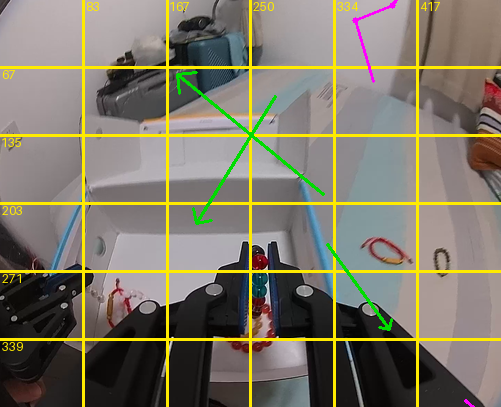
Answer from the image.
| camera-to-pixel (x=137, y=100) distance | 67.2 centimetres. |
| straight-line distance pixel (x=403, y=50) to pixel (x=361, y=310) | 124.5 centimetres. |
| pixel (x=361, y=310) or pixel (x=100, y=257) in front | Pixel (x=361, y=310). |
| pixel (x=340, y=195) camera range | 42.2 centimetres. |
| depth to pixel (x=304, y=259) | 27.1 centimetres. |
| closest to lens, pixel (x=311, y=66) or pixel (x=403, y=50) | Pixel (x=403, y=50). |
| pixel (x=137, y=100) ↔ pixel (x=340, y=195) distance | 77.8 centimetres. |
